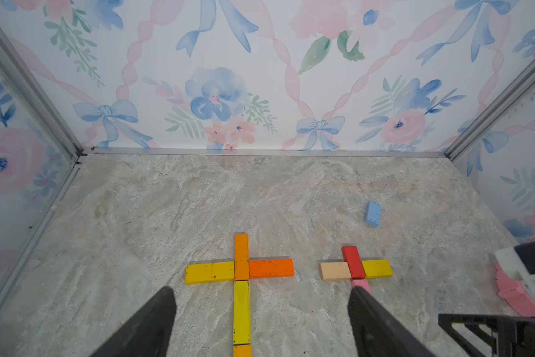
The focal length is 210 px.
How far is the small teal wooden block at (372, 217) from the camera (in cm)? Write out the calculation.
True span ~ 6.0 cm
Edges: (371, 226), (376, 203)
Span in pixels = sqrt((376 - 371)**2 + (226 - 203)**2) = 24 px
Distance = focal length * true span / span in pixels = 210 * 6.0 / 24 = 52.5 cm
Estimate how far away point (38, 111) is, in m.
0.474
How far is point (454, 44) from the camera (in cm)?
49.1
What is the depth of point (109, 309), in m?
0.362
